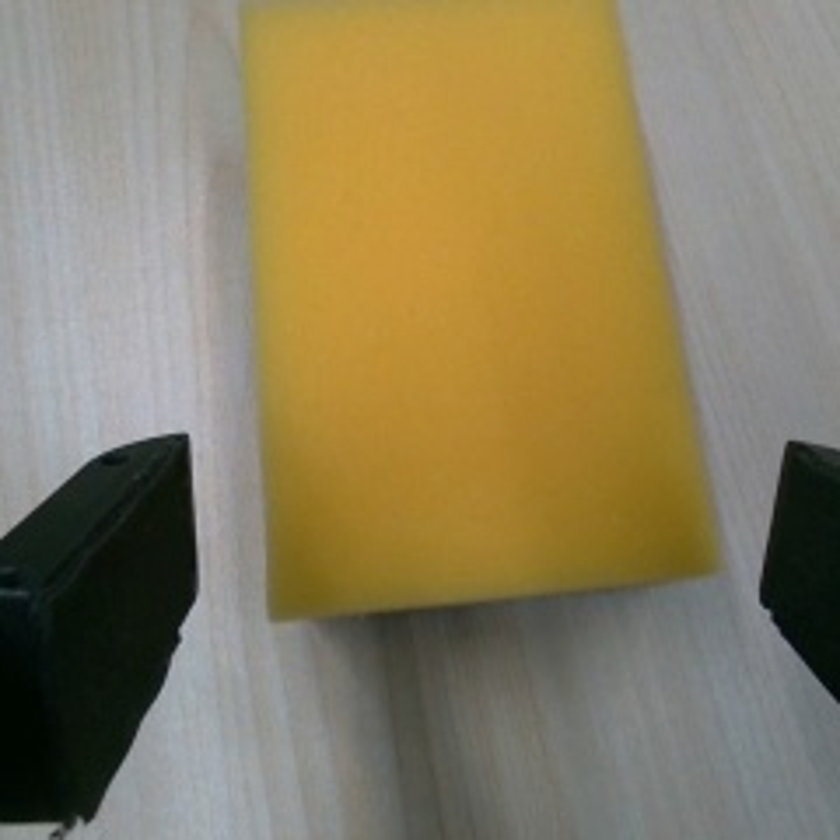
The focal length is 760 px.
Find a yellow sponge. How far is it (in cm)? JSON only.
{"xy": [484, 470], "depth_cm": 11.9}
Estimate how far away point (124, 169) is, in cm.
16.9
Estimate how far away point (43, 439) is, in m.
0.156
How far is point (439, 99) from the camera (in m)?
0.134
